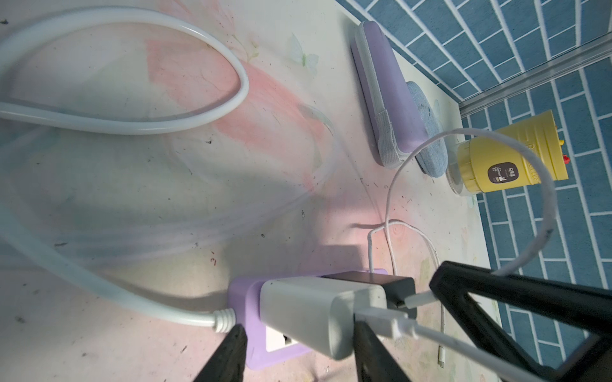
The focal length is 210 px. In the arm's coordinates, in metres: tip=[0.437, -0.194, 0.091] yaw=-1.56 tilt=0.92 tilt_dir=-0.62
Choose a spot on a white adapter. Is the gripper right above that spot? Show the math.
White adapter: at (308, 307)
Spot straight below the gripper: (276, 316)
Gap right in the image ≈ 0.005 m
Gap up in the image ≈ 0.007 m
Image right, in the arm's axes = (cos(yaw), sin(yaw)) = (cos(-1.56), sin(-1.56)) = (0.011, -1.000)
Image up, in the arm's axes = (-sin(yaw), cos(yaw)) = (1.000, 0.011)
Move = gap right × image right + gap up × image up = 0.005 × (0.011, -1.000) + 0.007 × (1.000, 0.011) = (0.007, -0.005) m
Goal = tip + move = (0.437, -0.194) + (0.007, -0.005) = (0.444, -0.199) m
Length of the move = √(0.007² + (-0.005)²) = 0.009 m
Lined up (within 0.02 m)? 0.009 < 0.02, so yes
